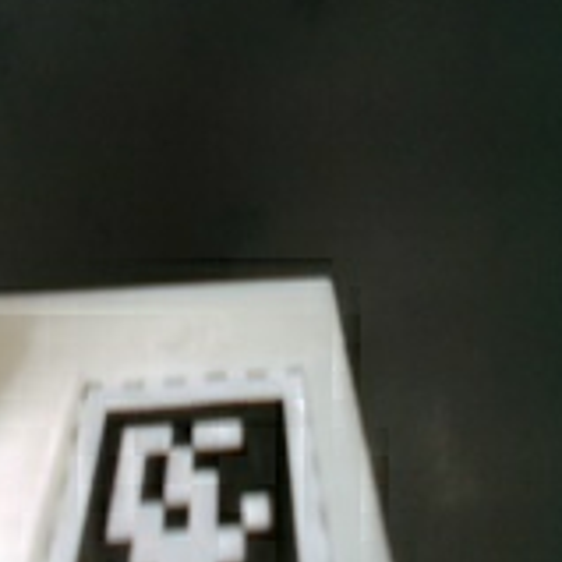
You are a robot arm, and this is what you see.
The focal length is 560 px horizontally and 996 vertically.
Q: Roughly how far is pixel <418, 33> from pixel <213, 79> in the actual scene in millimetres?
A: 45
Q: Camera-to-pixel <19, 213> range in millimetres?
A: 127
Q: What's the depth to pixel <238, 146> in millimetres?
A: 127
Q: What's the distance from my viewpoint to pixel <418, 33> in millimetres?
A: 124
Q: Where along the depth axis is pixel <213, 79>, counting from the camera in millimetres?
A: 123
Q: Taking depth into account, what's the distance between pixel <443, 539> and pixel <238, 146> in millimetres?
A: 83
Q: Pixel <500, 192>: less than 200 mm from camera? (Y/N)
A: Y
